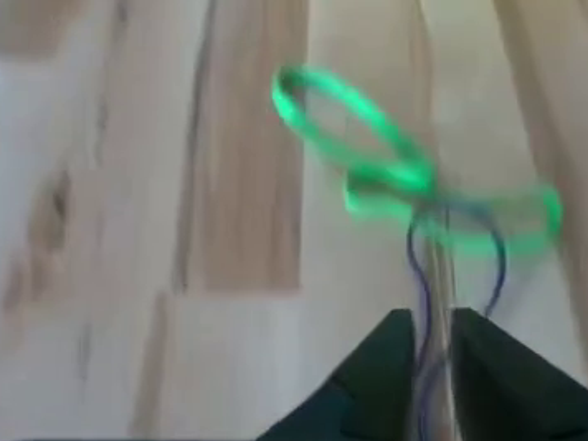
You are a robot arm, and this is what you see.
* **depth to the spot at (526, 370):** 7.0 cm
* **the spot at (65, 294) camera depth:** 17.5 cm
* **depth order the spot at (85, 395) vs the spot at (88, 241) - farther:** the spot at (88, 241)
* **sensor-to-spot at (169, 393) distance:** 15.6 cm
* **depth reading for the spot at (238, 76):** 22.4 cm
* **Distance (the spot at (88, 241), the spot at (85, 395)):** 5.0 cm
